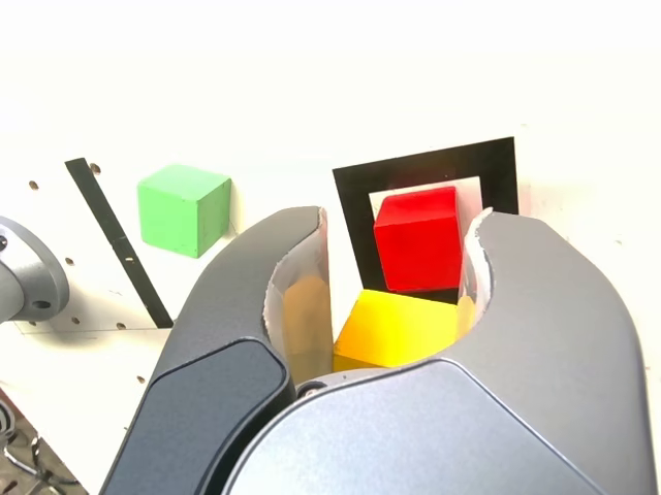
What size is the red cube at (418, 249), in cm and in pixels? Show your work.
True span: about 5.3 cm
Edges: (413, 193), (423, 290)
Span in the image = sqrt((423 - 413)^2 + (290 - 193)^2) = 98 px
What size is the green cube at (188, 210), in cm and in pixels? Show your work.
True span: about 5.3 cm
Edges: (139, 208), (229, 213)
Span in the image = sqrt((229 - 139)^2 + (213 - 208)^2) = 90 px
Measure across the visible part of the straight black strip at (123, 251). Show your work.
True span: about 14.7 cm
Edges: (74, 160), (164, 327)
Span in the image = sqrt((164 - 74)^2 + (327 - 160)^2) = 190 px
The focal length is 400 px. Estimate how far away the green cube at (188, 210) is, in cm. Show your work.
Distance = focal length * true span / span in the image = 400 * 5.3 / 90 = 23.6 cm
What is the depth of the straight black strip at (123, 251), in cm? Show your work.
Distance = focal length * true span / span in the image = 400 * 14.7 / 190 = 30.9 cm
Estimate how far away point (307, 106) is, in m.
0.220
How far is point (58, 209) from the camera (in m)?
0.305
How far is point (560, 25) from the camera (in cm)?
17.5
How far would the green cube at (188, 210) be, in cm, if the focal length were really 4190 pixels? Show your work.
Distance = focal length * true span / span in the image = 4190 * 5.3 / 90 = 246.7 cm
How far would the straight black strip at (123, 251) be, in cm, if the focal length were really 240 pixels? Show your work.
Distance = focal length * true span / span in the image = 240 * 14.7 / 190 = 18.6 cm
